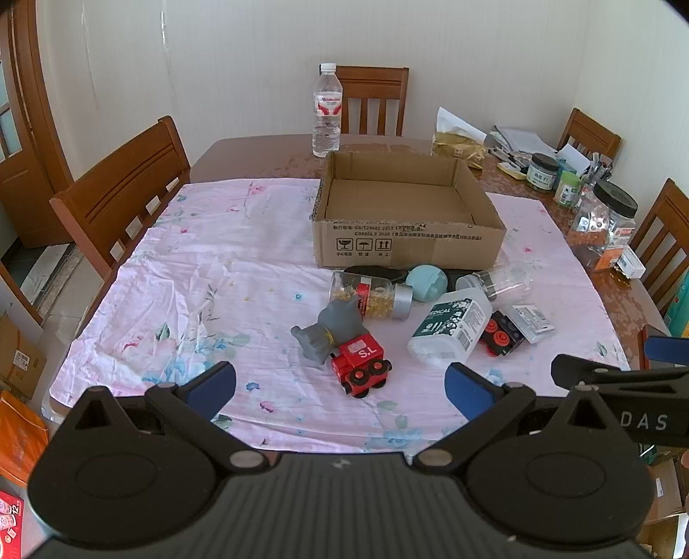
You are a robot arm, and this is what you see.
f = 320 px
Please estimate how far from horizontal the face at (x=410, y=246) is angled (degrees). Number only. 89
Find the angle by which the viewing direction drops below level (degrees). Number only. 45
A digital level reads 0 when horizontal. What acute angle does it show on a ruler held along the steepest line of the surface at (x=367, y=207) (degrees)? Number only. 1
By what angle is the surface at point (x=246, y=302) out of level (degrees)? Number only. 0
